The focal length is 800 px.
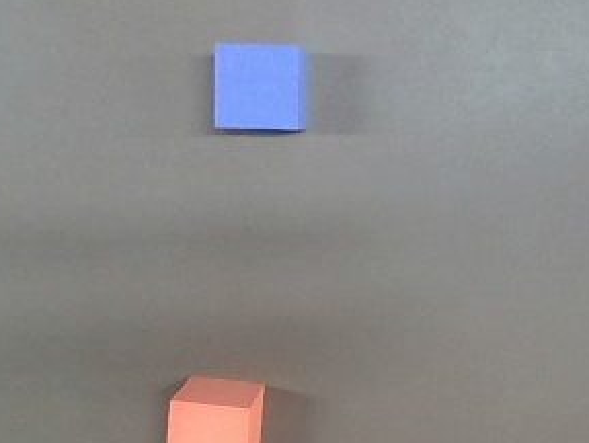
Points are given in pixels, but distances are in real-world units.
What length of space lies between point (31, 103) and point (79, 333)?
0.628 ft

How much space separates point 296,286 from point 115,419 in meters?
0.193

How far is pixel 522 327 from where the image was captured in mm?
626

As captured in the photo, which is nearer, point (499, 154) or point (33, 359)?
point (499, 154)

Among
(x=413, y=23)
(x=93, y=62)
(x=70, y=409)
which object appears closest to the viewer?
(x=413, y=23)

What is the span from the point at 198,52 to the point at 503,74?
0.240 meters

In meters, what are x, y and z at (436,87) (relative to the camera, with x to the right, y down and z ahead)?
(0.111, -0.105, 0.611)

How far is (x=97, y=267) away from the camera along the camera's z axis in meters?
0.670

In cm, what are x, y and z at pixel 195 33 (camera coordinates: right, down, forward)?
(-7.6, -14.7, 63.3)

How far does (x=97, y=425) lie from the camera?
2.261 ft

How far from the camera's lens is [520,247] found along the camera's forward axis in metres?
0.618

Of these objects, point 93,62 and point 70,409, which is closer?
point 93,62

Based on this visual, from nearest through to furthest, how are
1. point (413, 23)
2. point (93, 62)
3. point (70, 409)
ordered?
point (413, 23) < point (93, 62) < point (70, 409)

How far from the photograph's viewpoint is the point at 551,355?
2.053 ft

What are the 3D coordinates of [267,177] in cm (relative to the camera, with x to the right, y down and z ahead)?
(-2.0, -3.5, 64.0)

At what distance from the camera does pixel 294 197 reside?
25.16 inches

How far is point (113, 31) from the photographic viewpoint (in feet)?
2.106

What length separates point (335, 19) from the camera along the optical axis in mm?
616

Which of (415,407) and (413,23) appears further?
(415,407)

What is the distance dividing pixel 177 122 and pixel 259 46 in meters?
0.114

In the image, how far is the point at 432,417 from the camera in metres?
0.647

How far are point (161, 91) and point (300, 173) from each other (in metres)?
0.128

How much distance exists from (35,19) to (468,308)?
0.414 metres
